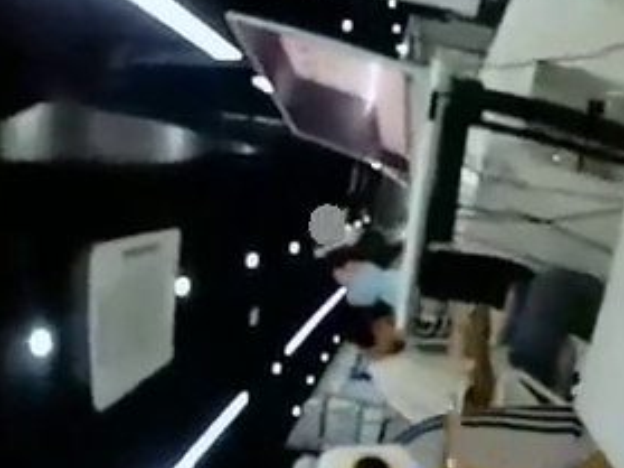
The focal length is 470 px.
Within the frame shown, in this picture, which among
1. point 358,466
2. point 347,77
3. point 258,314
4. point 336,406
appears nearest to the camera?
point 358,466

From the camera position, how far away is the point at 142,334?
2.804 metres

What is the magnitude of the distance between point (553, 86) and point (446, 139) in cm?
151.8

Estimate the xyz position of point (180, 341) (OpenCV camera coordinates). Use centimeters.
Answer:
(-121.4, 90.2, 399.5)

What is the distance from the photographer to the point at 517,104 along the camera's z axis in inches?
23.10

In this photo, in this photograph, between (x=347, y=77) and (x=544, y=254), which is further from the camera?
(x=544, y=254)

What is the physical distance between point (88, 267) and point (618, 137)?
2398 mm

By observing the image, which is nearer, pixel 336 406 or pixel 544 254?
pixel 544 254

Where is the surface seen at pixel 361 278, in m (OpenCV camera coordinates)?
(0.069, 0.063, 0.660)

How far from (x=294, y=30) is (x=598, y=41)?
1.604 metres

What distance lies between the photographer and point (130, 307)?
8.691ft

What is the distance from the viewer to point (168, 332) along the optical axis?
312.6 cm

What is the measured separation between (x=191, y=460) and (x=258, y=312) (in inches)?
72.43

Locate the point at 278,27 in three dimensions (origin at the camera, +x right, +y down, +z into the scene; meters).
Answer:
(-0.048, -0.217, 0.471)

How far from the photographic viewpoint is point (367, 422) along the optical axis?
221.82 inches

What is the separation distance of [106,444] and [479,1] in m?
4.924

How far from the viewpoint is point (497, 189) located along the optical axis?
1.634 m

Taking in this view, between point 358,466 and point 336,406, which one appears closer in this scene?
point 358,466

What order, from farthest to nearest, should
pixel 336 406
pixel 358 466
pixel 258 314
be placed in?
pixel 336 406, pixel 258 314, pixel 358 466

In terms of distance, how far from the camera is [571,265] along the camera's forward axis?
1.573m

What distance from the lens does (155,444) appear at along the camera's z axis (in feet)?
12.082

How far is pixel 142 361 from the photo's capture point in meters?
2.828

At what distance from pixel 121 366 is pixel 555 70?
2.723m
